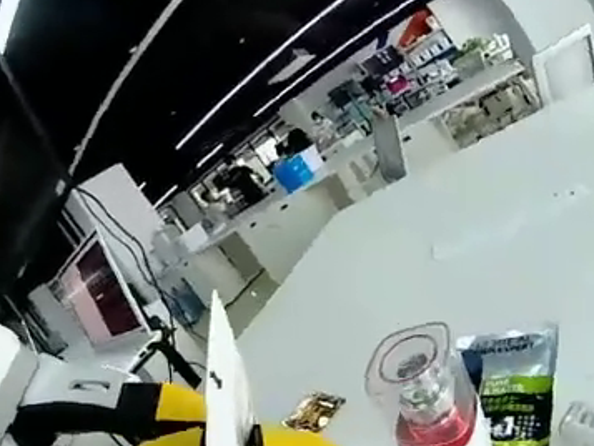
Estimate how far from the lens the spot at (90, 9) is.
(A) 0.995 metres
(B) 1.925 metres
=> (B) 1.925 metres
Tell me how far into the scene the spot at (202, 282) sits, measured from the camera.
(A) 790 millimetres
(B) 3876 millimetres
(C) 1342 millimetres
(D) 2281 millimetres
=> (B) 3876 millimetres
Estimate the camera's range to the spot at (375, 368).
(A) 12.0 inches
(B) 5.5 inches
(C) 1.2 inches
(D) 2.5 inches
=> (B) 5.5 inches
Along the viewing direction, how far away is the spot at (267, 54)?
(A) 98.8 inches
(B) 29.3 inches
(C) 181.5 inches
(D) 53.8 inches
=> (C) 181.5 inches
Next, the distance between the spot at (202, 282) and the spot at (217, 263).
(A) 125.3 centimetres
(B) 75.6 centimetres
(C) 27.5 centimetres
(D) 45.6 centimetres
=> (C) 27.5 centimetres
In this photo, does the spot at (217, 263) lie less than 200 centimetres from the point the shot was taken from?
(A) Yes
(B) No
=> (B) No
